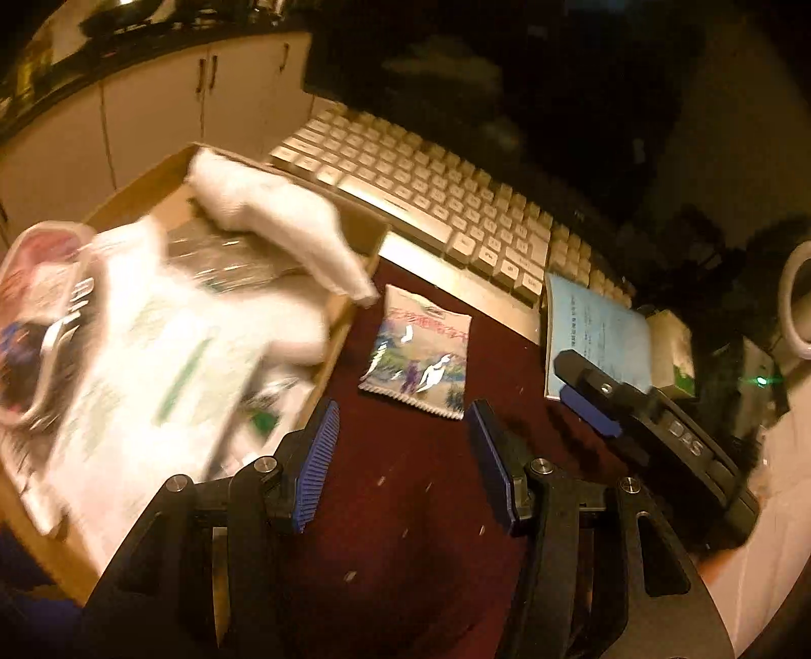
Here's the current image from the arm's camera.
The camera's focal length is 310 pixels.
**Question:** To bring the printed snack pouch horizontally closer to the light blue booklet, is moving it leftward in the image the wrong way?
**Answer:** Yes.

**Question:** If a flashlight at the light blue booklet were aimed straight at the printed snack pouch, which way across the photo would its beam point, right or left?
**Answer:** Left.

